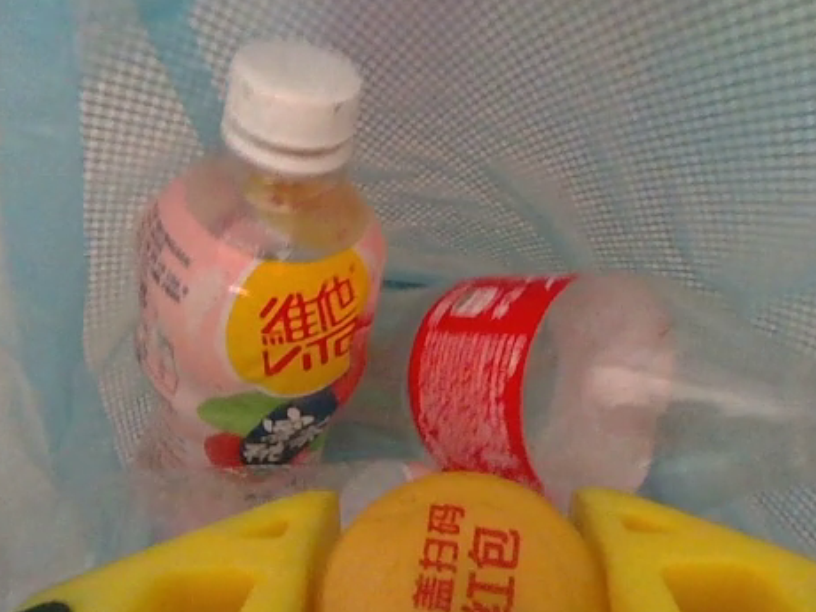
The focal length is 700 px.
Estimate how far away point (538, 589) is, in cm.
6.8
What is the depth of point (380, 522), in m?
0.072
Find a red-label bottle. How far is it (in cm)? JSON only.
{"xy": [595, 396], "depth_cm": 15.1}
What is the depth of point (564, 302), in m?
0.160
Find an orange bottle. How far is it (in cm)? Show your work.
Position in the image: (462, 591)
Opposite edges: (323, 580), (602, 580)
Span in pixels = 602 - 323 = 279 px
True span ≈ 2.9 cm
Distance from the camera = focal length * true span / span in pixels = 700 * 2.9 / 279 = 7.3 cm
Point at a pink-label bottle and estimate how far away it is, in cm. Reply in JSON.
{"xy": [261, 318], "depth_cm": 16.0}
